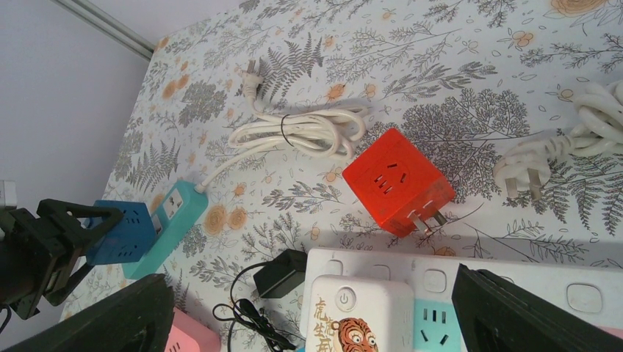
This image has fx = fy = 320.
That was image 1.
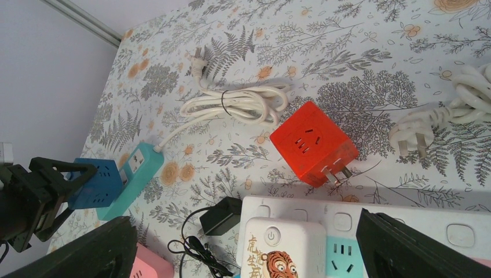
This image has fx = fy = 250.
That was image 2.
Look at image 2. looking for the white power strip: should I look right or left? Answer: right
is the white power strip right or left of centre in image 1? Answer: right
